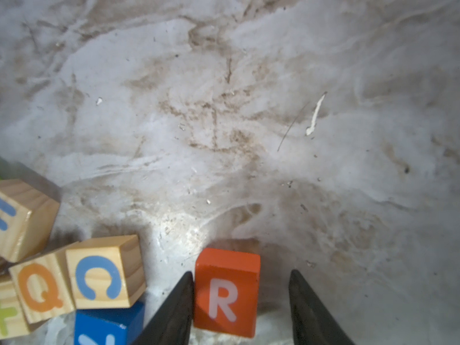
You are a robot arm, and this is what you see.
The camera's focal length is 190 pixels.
pointing at the blue block seen at (103, 326): required horizontal and vertical move
Roughly is fine. Don't use digits.
left: seven centimetres; down: two centimetres

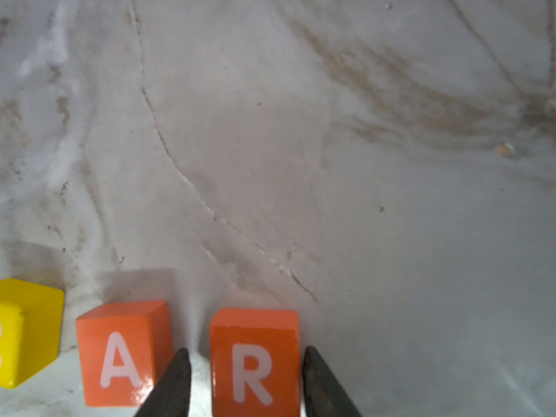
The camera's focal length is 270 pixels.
pointing at the block seen at (7, 313): required horizontal and vertical move
Roughly is fine. Don't use digits.
left: nine centimetres; up: one centimetre

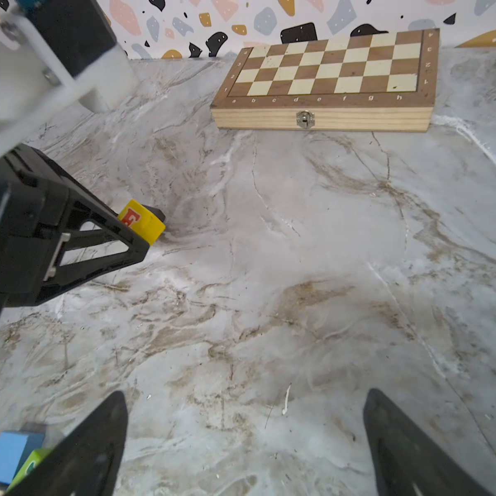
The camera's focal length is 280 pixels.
pointing at the blue block seen at (13, 448): required horizontal and vertical move
Roughly is fine. Don't use digits.
left: eighteen centimetres; down: fourteen centimetres

